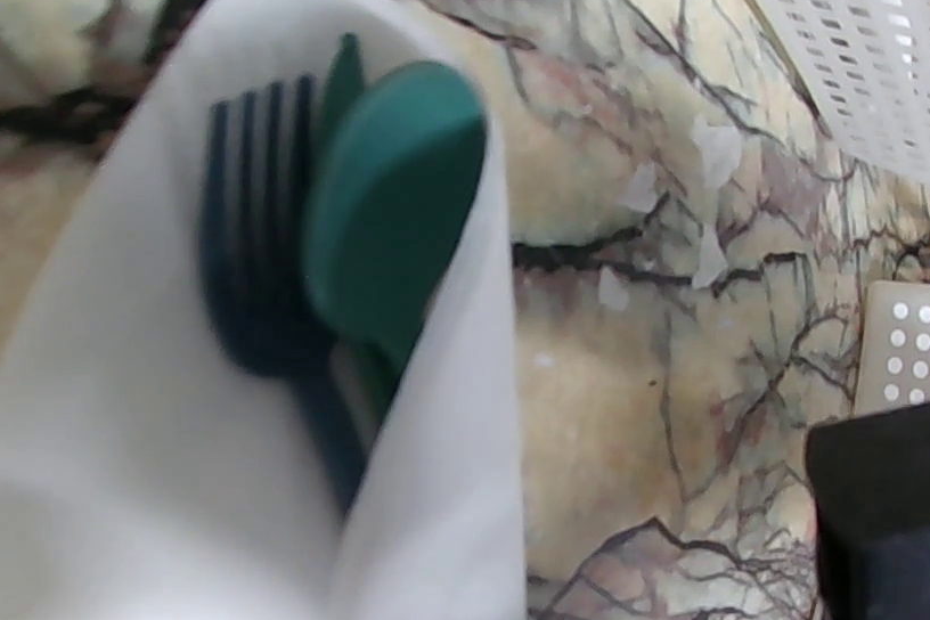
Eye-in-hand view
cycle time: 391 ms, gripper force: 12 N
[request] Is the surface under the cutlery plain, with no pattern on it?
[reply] No, the surface has a marble-like pattern with dark veins.
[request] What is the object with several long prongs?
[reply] A fork
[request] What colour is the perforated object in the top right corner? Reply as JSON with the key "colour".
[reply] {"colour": "white"}
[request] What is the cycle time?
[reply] The cycle time is 391 ms.
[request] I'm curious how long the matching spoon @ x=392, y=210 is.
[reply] 1.9 inches
